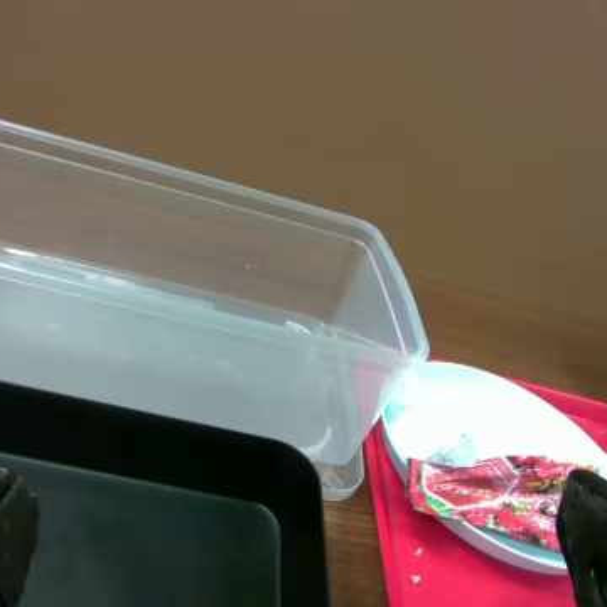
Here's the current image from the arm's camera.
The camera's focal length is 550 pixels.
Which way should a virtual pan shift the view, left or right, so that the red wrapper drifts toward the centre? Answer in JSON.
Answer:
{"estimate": "right"}
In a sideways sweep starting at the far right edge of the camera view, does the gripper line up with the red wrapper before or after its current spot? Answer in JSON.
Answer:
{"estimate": "before"}
